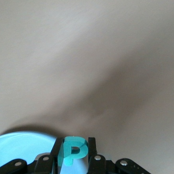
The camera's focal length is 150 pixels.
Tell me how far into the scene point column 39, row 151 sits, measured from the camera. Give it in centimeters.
26.3 centimeters
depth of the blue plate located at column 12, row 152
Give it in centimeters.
26.3 centimeters
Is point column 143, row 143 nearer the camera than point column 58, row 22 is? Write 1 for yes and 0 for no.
0
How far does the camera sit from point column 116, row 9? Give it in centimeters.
21.1 centimeters
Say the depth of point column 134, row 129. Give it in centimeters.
26.1 centimeters
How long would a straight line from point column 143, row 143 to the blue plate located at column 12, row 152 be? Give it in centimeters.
23.2 centimeters
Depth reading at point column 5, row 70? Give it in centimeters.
23.1 centimeters
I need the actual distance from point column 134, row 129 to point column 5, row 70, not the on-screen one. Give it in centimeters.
23.1 centimeters
